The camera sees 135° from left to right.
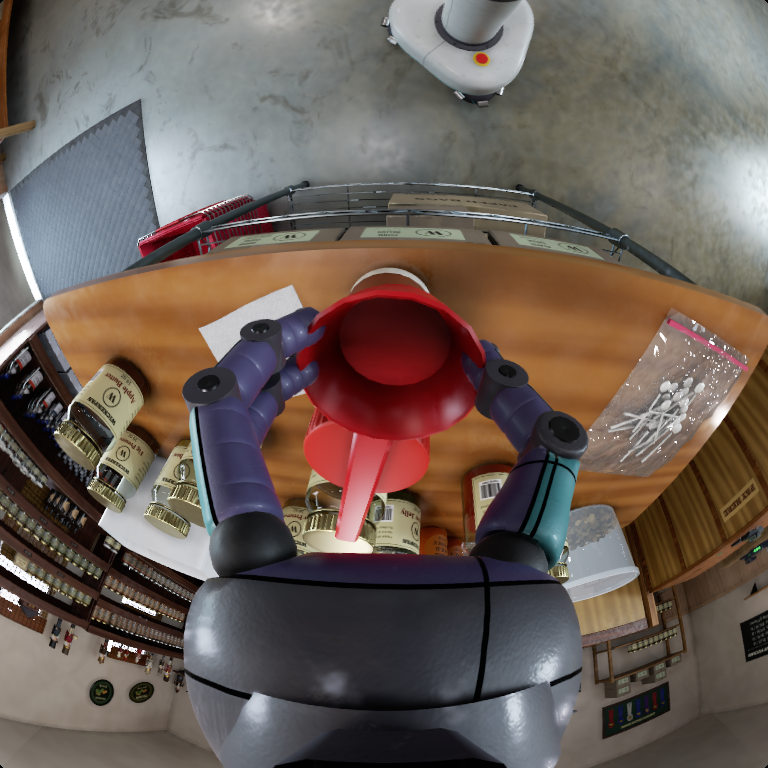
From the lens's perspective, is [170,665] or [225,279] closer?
[225,279]

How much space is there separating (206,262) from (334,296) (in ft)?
0.365

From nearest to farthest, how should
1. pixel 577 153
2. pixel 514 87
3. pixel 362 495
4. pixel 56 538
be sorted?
pixel 362 495
pixel 514 87
pixel 577 153
pixel 56 538

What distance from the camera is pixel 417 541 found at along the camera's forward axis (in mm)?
363

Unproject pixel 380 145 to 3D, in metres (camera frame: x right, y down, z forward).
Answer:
(-0.012, -0.839, 0.934)

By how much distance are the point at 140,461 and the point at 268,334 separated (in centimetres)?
45.0

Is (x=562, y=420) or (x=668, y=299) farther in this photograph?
(x=668, y=299)

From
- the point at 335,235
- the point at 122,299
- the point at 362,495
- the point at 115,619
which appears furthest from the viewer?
the point at 115,619

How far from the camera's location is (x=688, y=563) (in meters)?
1.497

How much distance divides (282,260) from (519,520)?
0.753 feet

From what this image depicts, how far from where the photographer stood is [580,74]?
0.624 m

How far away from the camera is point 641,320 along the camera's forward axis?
0.217 meters

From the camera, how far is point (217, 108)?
818mm

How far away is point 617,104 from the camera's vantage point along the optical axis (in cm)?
66.0

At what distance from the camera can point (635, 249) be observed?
15.60 inches

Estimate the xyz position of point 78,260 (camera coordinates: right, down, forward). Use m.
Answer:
(-1.814, -0.733, 1.227)

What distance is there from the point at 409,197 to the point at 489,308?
2.427 ft

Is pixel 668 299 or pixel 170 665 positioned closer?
pixel 668 299

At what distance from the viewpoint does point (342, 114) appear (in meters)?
0.861

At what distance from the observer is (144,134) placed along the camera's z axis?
0.843 m

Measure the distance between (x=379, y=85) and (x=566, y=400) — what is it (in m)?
1.163

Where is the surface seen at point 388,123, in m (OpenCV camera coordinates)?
(0.016, -0.902, 0.877)

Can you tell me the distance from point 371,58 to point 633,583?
157.92 inches
